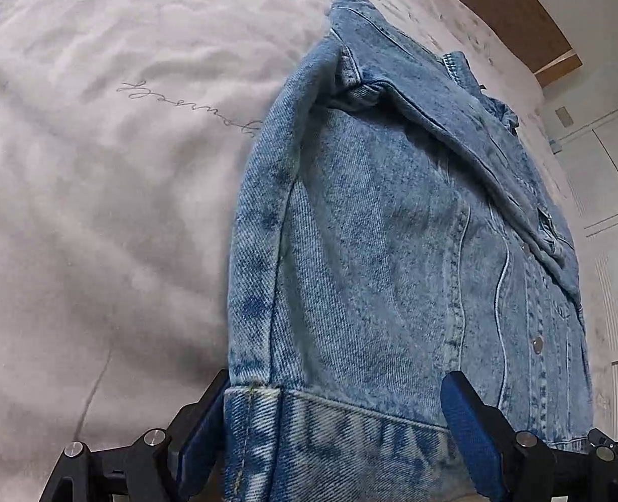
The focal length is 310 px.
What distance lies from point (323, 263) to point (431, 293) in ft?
0.23

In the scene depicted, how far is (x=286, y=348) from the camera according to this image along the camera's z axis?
99 millimetres

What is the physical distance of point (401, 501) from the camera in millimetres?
90

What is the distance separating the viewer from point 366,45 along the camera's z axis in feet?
0.75

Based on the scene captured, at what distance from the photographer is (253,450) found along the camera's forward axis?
7.7 cm

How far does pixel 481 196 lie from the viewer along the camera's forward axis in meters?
0.24

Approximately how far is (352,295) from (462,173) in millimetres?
173

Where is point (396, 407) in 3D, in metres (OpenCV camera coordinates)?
(0.034, 0.063, 0.110)

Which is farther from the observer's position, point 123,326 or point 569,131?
point 569,131

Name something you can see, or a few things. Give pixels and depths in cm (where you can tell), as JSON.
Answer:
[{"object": "hem band", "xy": [338, 445]}, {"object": "bed", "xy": [61, 204]}, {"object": "denim jacket", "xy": [388, 274], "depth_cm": 14.3}]

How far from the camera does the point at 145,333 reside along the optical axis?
8.8 centimetres

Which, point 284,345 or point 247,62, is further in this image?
point 247,62

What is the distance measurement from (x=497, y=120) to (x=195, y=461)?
459mm

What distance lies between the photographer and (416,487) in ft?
0.32

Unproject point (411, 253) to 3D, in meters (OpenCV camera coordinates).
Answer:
(0.054, 0.000, 0.158)

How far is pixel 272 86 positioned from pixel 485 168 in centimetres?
19.6

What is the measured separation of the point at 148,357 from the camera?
86 millimetres
